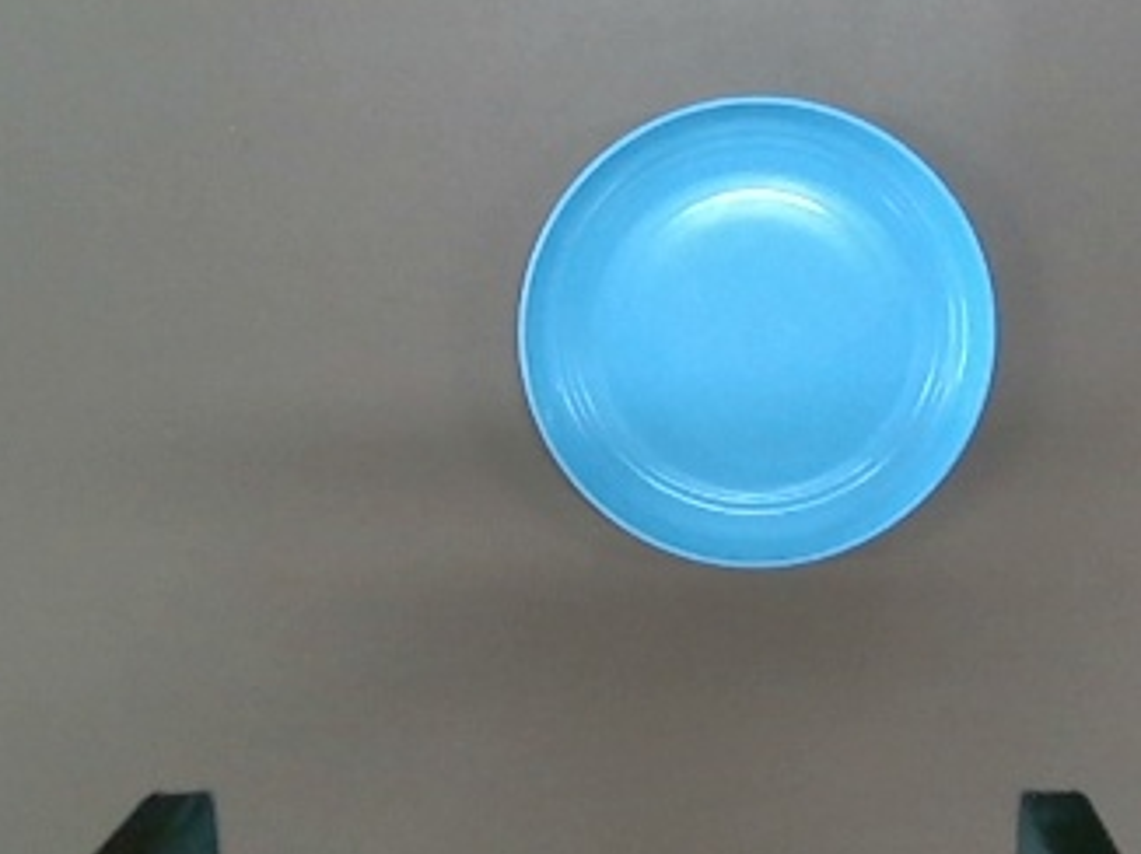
the blue plate width	19.4 centimetres
the blue plate range from camera	57.8 centimetres
